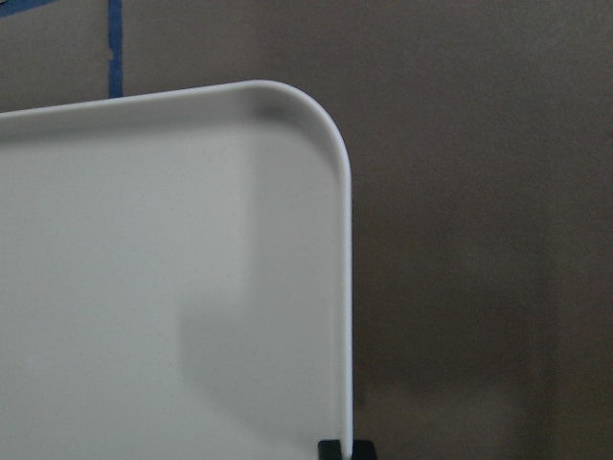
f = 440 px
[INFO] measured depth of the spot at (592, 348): 16.3 centimetres
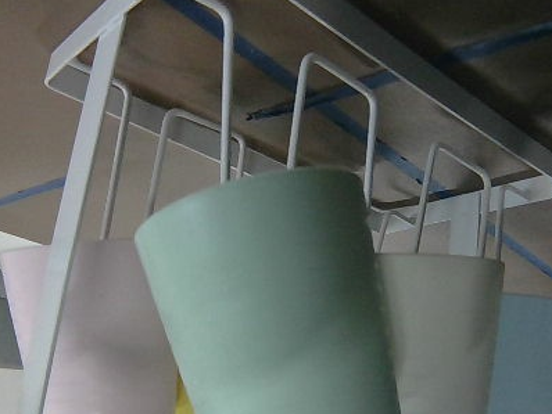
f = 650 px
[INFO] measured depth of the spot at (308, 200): 18.0 centimetres
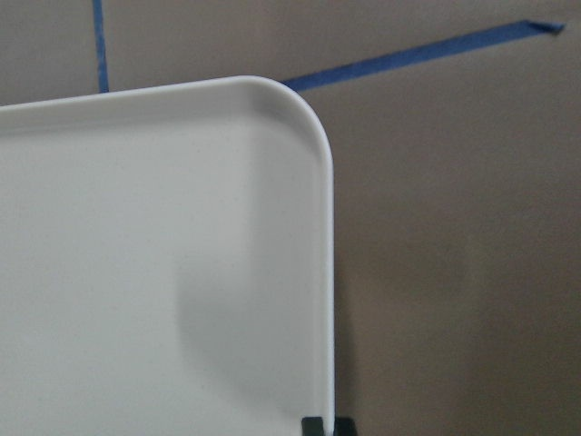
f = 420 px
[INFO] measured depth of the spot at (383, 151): 25.5 centimetres
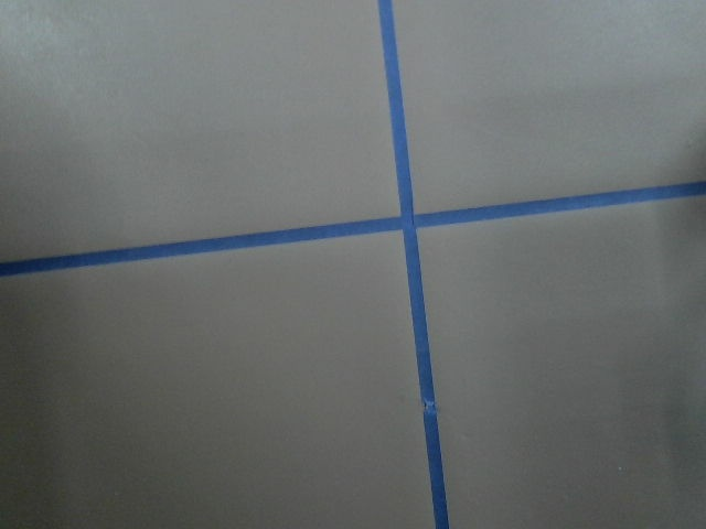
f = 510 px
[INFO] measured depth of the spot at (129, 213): 37.7 centimetres
